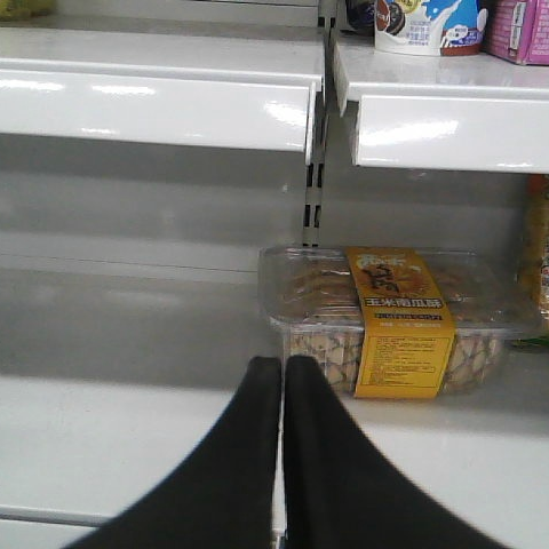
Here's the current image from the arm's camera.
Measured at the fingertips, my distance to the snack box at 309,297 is 37.8cm.
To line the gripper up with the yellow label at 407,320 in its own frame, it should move 10.4cm to the right and 14.3cm down.
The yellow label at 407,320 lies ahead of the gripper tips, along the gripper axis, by 30.4cm.
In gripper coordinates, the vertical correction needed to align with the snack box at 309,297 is 14.3cm down.
